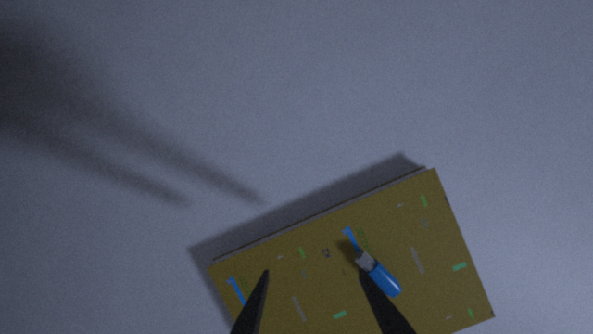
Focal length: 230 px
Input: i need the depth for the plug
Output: 19 cm.
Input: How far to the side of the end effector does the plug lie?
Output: Right 6 cm.
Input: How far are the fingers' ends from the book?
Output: 5 cm.
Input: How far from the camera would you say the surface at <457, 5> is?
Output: 20 cm.
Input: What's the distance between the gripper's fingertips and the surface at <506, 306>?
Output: 21 cm.
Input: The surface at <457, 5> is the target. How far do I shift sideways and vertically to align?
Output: Right 13 cm, then up 21 cm.
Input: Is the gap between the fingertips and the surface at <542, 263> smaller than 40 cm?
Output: Yes.
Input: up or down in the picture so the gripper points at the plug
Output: Down.
